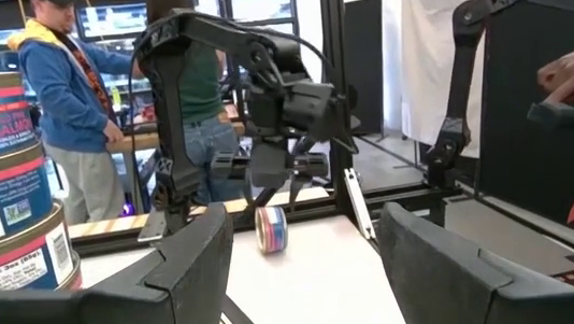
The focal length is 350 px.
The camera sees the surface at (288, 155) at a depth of 518 mm.
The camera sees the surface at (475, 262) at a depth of 69 mm.
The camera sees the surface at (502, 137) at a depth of 2688 mm.
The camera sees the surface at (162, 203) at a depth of 699 mm.
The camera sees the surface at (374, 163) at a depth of 3662 mm.
